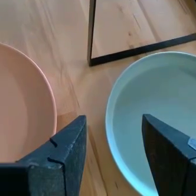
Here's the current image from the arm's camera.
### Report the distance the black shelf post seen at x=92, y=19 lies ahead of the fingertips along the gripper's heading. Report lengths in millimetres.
91 millimetres

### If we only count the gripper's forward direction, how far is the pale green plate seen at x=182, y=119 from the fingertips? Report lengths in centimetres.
12.0 centimetres

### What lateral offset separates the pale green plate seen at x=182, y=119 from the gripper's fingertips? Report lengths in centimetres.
9.8 centimetres right

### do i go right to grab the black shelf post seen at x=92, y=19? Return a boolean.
false

